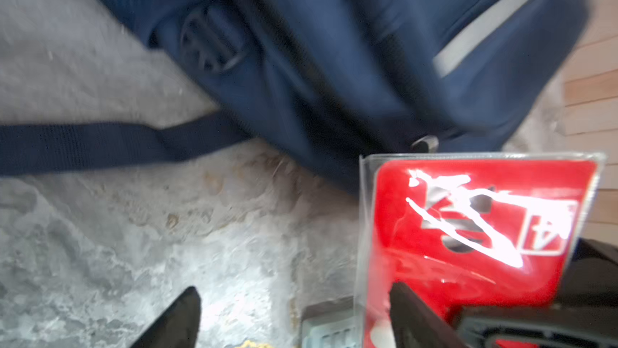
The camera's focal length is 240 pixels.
**Question:** to reach the bag near [357, 46] the gripper should move how much each direction in its frame
**Answer:** right by 3 centimetres; up by 8 centimetres; forward by 5 centimetres

